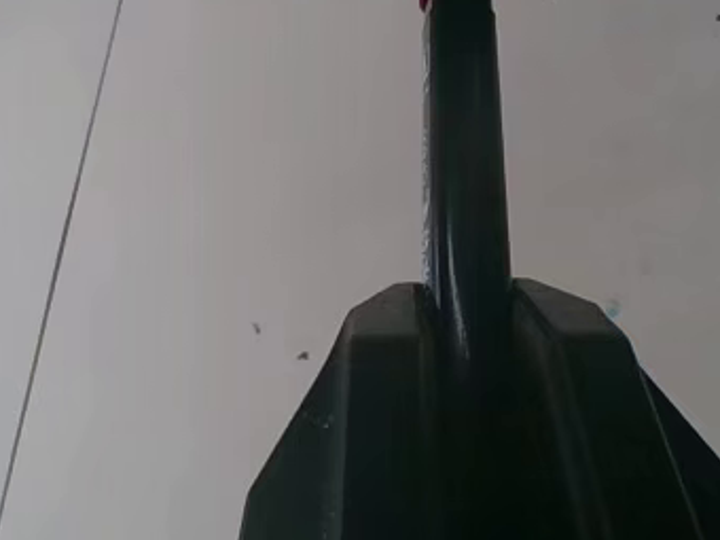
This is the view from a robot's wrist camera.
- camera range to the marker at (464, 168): 0.095 metres.
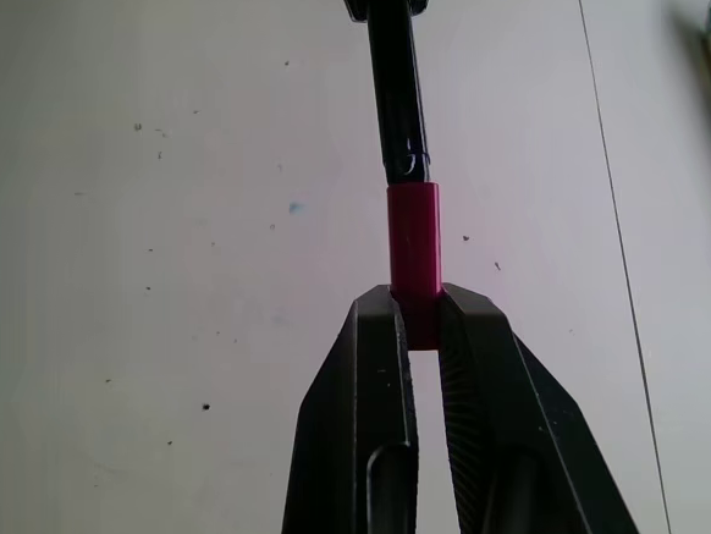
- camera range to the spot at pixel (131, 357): 0.133 metres.
